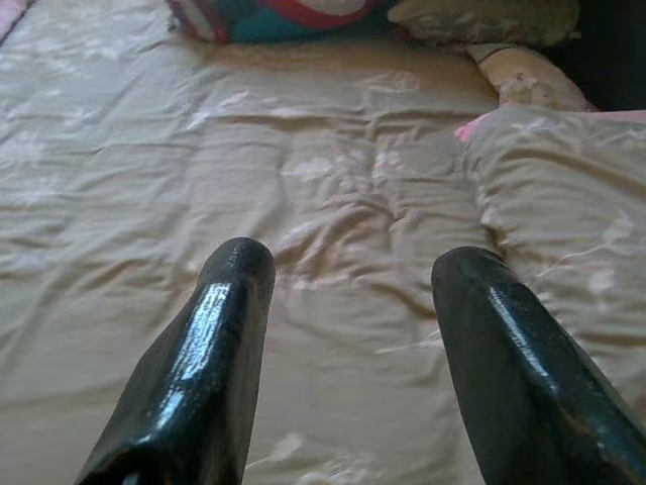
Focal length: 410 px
Along the viewing direction, how far away is the surface at x=84, y=20 in inches? Return JSON.
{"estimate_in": 33.8}
How far from the camera would you say the surface at x=626, y=268 is in inches? Return JSON.
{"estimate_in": 14.5}
What's the spatial distance between the surface at x=371, y=277 and the surface at x=420, y=191 in inches? Return JSON.
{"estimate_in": 7.3}
between the surface at x=371, y=277 and the surface at x=73, y=95 which is further from camera
Return JSON.
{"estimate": "surface at x=73, y=95"}
Which is at a greater distance from the camera, the surface at x=420, y=191 or the surface at x=597, y=186? Return JSON.
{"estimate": "surface at x=420, y=191"}
I need to know if the surface at x=270, y=421 is closer than 10 inches to the camera. Return JSON.
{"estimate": false}
